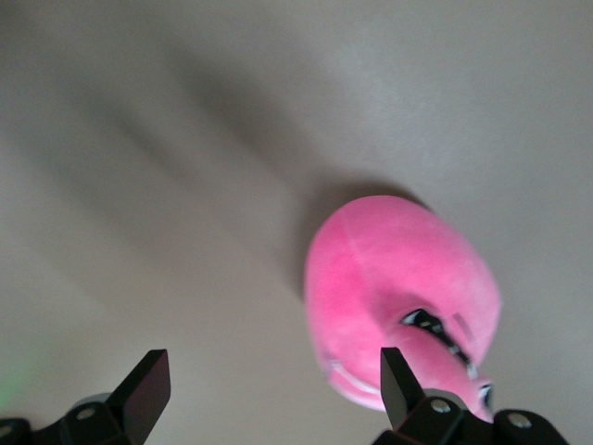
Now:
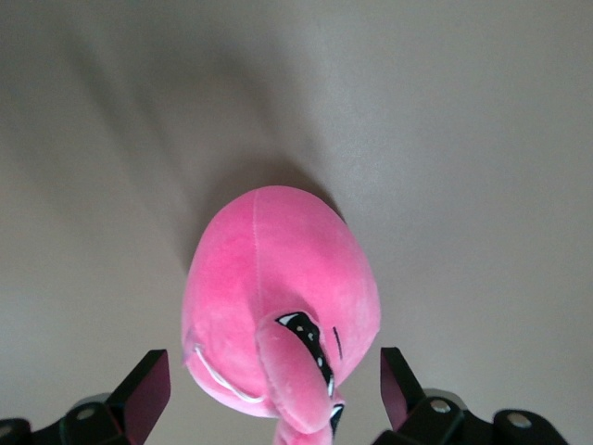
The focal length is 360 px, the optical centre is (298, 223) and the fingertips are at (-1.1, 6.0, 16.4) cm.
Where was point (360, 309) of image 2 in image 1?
[475, 289]
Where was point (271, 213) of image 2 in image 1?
[363, 226]
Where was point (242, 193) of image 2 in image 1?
[329, 214]
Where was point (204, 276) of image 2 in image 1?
[322, 299]
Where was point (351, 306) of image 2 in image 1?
[465, 289]
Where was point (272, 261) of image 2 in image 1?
[379, 270]
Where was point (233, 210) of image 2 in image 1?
[328, 234]
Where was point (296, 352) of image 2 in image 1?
[430, 346]
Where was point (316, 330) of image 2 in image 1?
[439, 321]
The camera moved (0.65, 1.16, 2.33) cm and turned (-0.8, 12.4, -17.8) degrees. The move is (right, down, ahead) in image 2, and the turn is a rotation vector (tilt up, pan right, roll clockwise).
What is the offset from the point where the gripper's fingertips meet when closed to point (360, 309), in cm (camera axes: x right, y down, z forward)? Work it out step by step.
Match in image 1: (475, 289)
Lens distortion: small
Corrected for the turn = (475, 289) rotated by (0.8, -12.4, 17.8) degrees = (362, 315)
Disparity in y = 315 - 309 = 6 px, too small to triangulate
Estimated depth ≈ 26.2 cm
Right of the camera = (x - centre x) * depth / focal length = (360 - 298) * 26.2 / 360 = 4.5 cm
Down from the camera = (y - centre y) * depth / focal length = (309 - 223) * 26.2 / 360 = 6.3 cm
Offset = (right, down, depth) - fingertips = (4.5, 6.3, 26.2) - (-1.1, 6.0, 16.4) = (5.6, 0.3, 9.8) cm
Between the fingers? no
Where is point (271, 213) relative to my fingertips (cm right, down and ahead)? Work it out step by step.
Match in image 1: (363, 226)
Lens distortion: small
Corrected for the turn = (363, 226) rotated by (0.8, -12.4, 17.8) degrees = (282, 229)
Disparity in y = 229 - 213 = 16 px
Pixels from centre = 229 - 223 = 6 px
Depth = (focal length * move down - pixels from centre * move ahead) / disparity = (360 * 1.16 - 6 * 2.33) / 16 = (417.6 - 13.98) / 16 = 403.62 / 16 = 25.2 cm
Right of the camera = (x - centre x) * depth / focal length = (271 - 298) * 25.2 / 360 = -1.9 cm
Down from the camera = (y - centre y) * depth / focal length = (213 - 223) * 25.2 / 360 = -0.7 cm
Offset = (right, down, depth) - fingertips = (-1.9, -0.7, 25.2) - (-1.1, 6.0, 16.4) = (-0.8, -6.7, 8.8) cm
Between the fingers? no
